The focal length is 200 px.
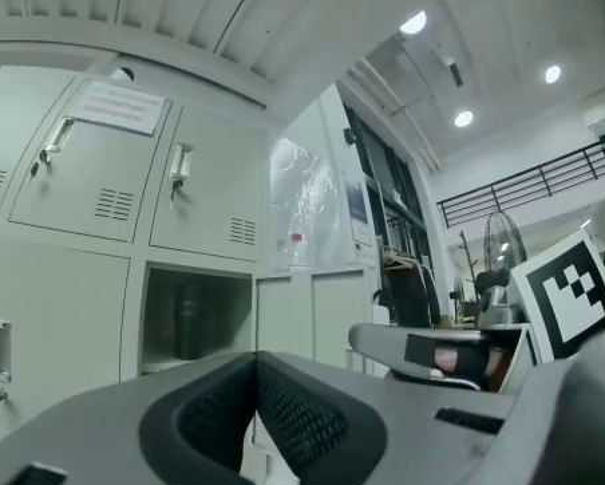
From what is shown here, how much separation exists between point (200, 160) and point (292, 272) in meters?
0.363

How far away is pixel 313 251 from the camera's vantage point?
0.775 m

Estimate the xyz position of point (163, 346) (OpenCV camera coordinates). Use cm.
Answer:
(-35.6, 27.9, 41.3)

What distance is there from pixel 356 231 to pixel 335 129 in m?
1.310

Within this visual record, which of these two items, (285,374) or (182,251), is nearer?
(285,374)

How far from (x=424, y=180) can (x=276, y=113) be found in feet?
19.644

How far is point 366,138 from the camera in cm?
424.2

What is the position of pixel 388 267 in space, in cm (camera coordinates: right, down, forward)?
(87.3, 24.0, 203.1)

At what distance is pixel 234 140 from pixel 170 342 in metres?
0.615

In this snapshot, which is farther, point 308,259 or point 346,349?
point 308,259

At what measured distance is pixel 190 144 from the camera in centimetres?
44.3

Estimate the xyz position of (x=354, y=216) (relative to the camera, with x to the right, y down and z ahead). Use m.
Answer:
(0.476, -0.240, 1.892)

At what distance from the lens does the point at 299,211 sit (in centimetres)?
77.9

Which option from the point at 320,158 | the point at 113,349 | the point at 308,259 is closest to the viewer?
the point at 113,349

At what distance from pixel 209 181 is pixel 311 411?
504mm

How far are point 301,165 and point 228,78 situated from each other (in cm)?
103.3

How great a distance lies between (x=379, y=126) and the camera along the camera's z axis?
4.594m

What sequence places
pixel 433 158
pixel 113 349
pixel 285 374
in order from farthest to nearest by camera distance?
pixel 433 158, pixel 113 349, pixel 285 374

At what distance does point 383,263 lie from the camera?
2.044m

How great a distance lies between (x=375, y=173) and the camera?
374.2 centimetres

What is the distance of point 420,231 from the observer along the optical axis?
4943 mm

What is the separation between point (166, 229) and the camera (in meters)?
0.355

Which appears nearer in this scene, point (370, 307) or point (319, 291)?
point (370, 307)
